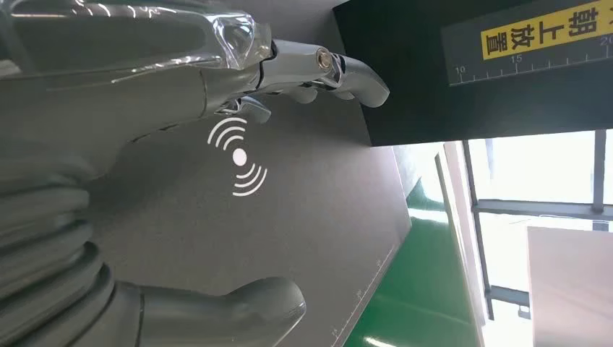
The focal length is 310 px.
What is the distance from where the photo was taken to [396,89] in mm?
304

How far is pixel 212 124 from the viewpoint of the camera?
0.187 meters

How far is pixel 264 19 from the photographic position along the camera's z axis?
220 mm
